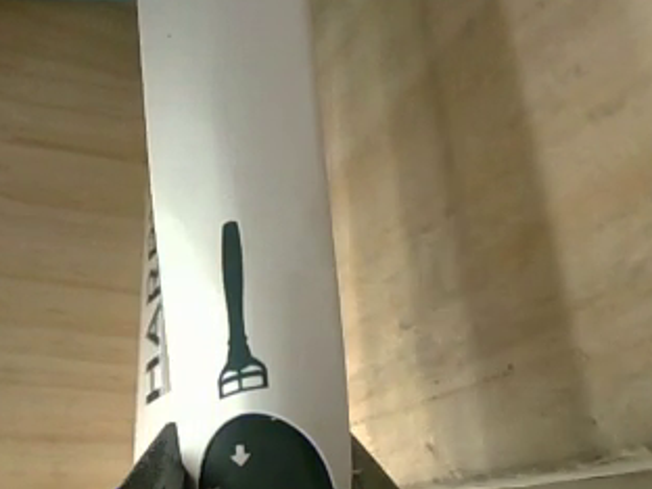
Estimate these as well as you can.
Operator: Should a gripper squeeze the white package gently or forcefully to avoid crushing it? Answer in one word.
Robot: Gently
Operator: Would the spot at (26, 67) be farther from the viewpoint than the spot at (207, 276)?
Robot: yes
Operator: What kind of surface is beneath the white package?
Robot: A wooden surface
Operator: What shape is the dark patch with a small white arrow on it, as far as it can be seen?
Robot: Rounded, like a circle
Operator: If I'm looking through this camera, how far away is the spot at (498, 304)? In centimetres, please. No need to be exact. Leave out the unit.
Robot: 16
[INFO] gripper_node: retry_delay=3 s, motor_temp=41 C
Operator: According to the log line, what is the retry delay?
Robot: 3 s
